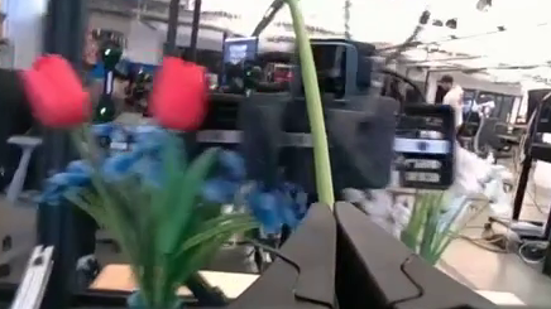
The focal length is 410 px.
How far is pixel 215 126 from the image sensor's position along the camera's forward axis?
0.297 meters

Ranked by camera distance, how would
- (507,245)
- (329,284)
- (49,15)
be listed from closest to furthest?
1. (329,284)
2. (49,15)
3. (507,245)

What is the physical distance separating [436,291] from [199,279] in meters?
0.493

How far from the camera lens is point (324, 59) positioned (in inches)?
11.78

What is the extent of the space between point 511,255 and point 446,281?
404.3 centimetres

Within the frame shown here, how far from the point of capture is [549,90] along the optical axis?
356.9 centimetres

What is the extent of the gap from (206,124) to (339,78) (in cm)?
10.2

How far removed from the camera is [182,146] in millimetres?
302

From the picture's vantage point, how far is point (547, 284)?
115.50 inches

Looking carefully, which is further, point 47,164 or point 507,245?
point 507,245

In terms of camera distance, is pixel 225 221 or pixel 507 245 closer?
pixel 225 221

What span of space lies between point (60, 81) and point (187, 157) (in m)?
0.099

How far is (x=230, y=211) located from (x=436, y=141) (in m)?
0.154

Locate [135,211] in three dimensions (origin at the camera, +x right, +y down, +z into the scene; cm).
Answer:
(-11.4, 4.7, 33.8)

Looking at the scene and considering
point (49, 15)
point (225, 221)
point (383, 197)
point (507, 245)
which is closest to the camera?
point (383, 197)

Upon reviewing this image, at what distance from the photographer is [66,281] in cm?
50.0

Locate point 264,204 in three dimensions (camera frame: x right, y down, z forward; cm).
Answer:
(-0.7, 3.4, 27.8)

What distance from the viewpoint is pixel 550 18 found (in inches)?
157.04

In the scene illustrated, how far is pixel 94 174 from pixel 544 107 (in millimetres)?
4160

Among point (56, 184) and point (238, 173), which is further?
point (56, 184)

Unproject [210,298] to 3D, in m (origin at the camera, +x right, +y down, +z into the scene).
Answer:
(-0.082, 0.183, 0.519)

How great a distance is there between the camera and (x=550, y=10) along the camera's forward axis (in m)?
3.980

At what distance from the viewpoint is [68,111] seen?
286mm
